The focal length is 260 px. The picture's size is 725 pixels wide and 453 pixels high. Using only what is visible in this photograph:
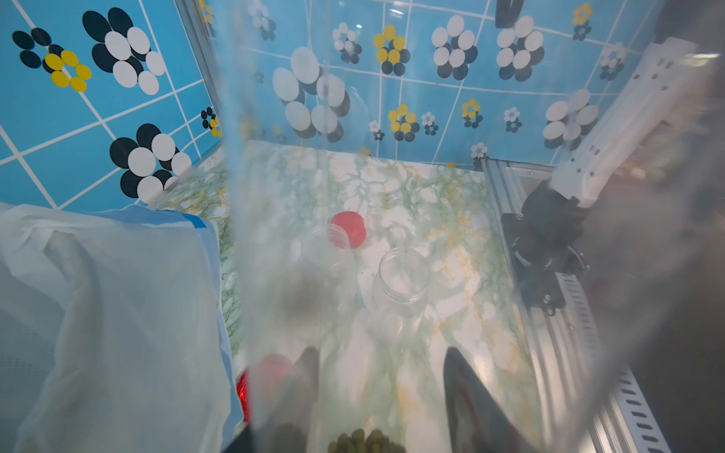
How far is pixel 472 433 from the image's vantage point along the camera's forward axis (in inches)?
2.67

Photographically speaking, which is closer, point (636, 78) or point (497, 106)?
point (636, 78)

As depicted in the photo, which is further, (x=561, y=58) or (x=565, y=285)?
(x=561, y=58)

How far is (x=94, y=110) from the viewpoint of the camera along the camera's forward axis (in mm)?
445

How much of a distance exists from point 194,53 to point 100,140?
28.2 centimetres

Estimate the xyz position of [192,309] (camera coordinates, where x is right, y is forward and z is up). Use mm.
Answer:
(-103, 164, -47)

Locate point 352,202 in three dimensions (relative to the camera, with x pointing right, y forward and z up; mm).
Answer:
(-20, 576, 53)

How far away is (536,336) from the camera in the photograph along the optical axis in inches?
14.93

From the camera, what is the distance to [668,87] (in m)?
0.27

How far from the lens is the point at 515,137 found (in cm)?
61.0

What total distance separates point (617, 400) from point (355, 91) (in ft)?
2.26

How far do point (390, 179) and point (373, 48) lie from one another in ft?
0.91

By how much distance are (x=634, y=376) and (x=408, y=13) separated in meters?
0.69

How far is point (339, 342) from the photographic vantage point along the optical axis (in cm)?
37.4

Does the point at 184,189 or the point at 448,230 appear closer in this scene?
the point at 448,230

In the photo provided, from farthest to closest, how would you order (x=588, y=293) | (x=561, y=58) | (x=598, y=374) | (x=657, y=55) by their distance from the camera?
(x=561, y=58)
(x=588, y=293)
(x=598, y=374)
(x=657, y=55)

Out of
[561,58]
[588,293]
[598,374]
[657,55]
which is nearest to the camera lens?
[657,55]

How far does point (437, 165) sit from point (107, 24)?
2.320 ft

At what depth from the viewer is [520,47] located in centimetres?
49.9

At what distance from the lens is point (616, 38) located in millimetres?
452

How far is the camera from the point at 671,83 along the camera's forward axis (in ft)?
0.87

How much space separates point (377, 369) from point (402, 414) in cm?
5.5

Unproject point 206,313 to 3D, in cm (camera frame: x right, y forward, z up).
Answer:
(-9.5, 16.6, -5.0)
